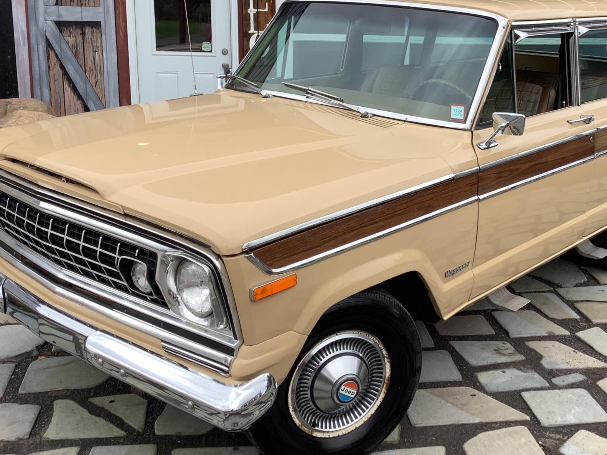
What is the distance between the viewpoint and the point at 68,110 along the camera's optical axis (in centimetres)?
792

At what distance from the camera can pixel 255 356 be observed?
227 centimetres

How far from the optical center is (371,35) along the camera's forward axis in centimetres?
351

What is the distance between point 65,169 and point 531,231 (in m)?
2.25

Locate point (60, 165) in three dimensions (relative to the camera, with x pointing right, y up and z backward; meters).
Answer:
(-0.89, 0.23, -2.57)

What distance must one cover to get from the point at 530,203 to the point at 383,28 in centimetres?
116

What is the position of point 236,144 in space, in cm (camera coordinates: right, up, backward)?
(-27, 34, -283)

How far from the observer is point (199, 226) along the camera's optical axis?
216 centimetres

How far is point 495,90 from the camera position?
124 inches

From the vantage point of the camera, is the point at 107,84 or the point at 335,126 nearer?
the point at 335,126

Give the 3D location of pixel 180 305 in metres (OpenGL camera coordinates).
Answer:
(-0.41, -0.26, -2.35)

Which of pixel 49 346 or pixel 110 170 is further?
pixel 49 346

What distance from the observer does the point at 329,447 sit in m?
2.78

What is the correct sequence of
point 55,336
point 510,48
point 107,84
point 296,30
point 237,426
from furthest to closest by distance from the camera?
1. point 107,84
2. point 296,30
3. point 510,48
4. point 55,336
5. point 237,426

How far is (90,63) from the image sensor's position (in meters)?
7.76

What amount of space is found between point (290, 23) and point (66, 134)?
1518 millimetres

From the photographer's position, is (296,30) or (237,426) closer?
(237,426)

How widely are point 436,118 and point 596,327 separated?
1847 mm

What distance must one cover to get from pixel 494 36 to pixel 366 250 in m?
1.32

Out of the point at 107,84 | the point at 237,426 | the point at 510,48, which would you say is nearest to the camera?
the point at 237,426

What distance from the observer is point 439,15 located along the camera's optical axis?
3323 mm

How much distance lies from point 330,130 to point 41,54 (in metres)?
5.68

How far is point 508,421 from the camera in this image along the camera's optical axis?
10.4 feet
